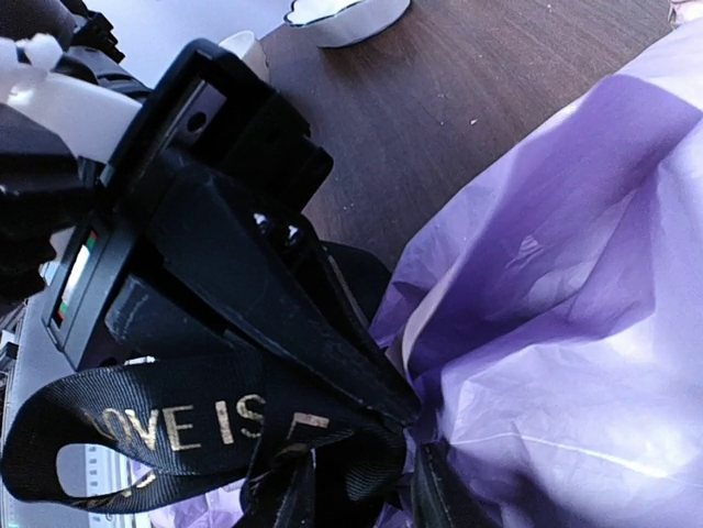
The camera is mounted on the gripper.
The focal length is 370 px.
### Compared with the spot at (x=448, y=18), is the spot at (x=138, y=139) farther from the camera?
1) No
2) Yes
1

### Give the depth of the spot at (x=503, y=402) relative to the camera.
1) 77 mm
2) 37 mm
1

### Which is nearer to the camera, would you say: the spot at (x=313, y=418) or the spot at (x=333, y=121)?
1) the spot at (x=313, y=418)
2) the spot at (x=333, y=121)
1

### need distance the spot at (x=333, y=121) to the spot at (x=350, y=121)
1) 18 mm
2) 78 mm
3) 163 mm
4) 37 mm
1

### Estimate depth: the spot at (x=350, y=121).
1) 273 mm
2) 134 mm
1

### From the camera, how far is the spot at (x=79, y=451)?
1) 1493 mm
2) 841 mm
3) 267 mm
4) 474 mm
3

